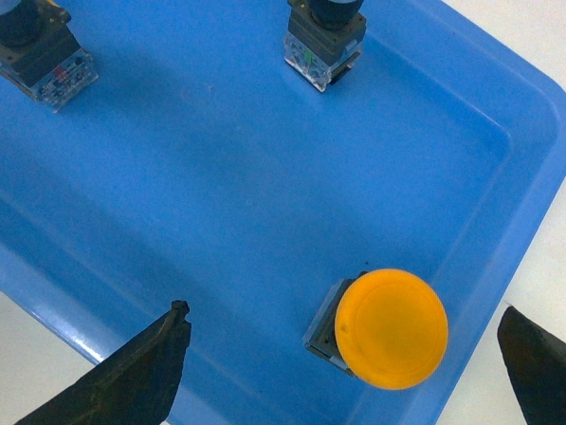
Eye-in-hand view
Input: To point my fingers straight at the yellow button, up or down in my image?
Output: down
